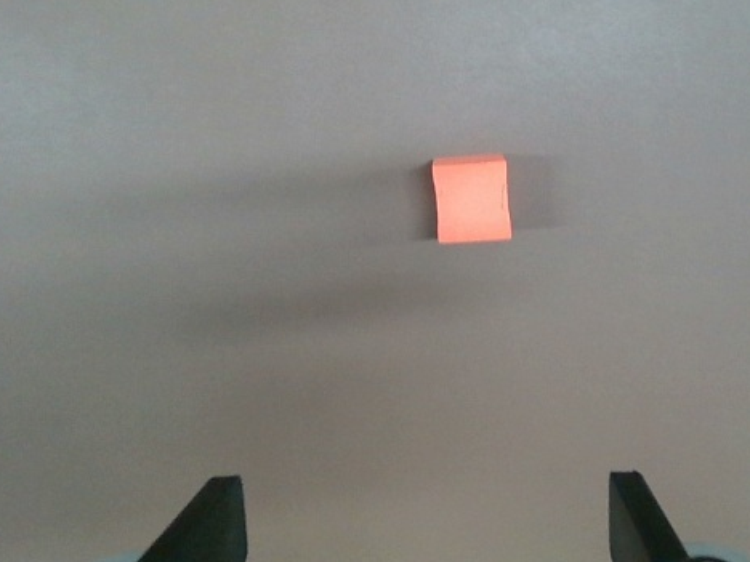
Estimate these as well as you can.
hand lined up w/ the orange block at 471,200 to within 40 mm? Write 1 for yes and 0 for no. 0
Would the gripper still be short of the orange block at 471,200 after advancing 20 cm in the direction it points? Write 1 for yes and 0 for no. 1
